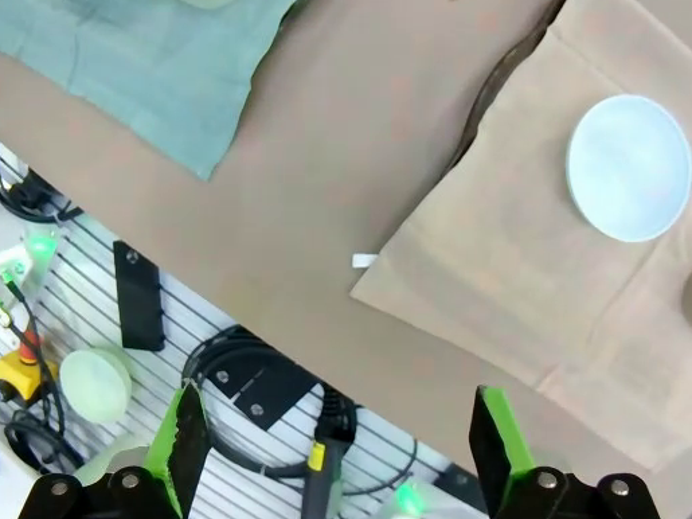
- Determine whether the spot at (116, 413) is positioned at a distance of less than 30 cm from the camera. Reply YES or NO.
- NO
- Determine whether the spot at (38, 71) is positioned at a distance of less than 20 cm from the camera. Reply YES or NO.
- NO
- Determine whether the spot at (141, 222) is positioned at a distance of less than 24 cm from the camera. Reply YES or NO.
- NO
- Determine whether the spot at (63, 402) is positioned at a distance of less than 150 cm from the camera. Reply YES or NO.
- YES
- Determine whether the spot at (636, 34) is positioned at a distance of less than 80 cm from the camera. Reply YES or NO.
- YES
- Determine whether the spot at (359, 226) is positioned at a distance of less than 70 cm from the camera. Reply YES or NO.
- YES
